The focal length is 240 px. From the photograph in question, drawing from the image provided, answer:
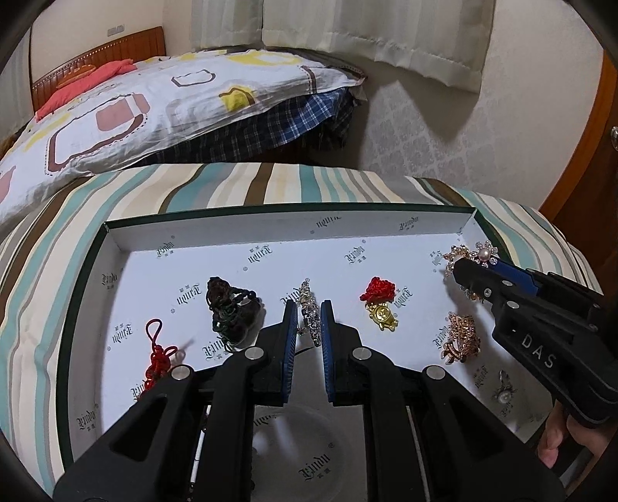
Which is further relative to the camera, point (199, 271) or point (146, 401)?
point (199, 271)

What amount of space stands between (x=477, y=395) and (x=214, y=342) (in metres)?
0.182

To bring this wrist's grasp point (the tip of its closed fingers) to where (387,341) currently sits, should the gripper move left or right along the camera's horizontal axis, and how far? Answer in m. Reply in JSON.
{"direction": "right", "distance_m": 0.050}

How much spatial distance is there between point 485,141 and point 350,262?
2.208ft

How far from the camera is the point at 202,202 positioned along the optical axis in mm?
194

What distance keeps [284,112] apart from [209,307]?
589 millimetres

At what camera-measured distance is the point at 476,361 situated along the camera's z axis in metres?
0.129

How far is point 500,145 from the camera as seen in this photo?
18.68 inches

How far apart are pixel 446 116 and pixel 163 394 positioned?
80.9 centimetres

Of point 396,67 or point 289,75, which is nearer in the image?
point 289,75

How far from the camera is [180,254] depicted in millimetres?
163

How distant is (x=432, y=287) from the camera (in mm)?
168

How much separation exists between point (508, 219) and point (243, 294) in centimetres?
38.3

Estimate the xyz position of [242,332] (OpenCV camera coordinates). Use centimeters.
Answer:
(-3.8, 4.7, 12.6)

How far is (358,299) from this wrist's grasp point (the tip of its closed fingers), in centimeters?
4.3

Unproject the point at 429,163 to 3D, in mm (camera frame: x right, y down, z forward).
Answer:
(402, -287, 688)

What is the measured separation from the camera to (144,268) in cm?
15.1

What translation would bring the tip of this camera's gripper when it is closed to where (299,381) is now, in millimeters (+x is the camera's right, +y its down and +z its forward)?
(-5, 39, -11)

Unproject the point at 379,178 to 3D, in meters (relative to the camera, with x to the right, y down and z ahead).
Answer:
(0.090, -0.091, 0.288)

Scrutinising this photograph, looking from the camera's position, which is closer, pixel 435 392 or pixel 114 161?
pixel 435 392

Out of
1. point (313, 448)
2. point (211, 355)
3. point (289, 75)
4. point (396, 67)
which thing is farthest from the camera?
point (396, 67)

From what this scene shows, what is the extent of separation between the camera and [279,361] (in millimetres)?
73

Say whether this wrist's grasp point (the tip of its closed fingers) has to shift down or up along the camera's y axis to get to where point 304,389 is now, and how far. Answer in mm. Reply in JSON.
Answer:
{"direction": "down", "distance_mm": 43}

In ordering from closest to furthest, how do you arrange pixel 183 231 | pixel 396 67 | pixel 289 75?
pixel 183 231, pixel 289 75, pixel 396 67

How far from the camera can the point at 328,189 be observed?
8.90 inches

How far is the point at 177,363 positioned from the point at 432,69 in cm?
73.3

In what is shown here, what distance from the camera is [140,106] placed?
354mm
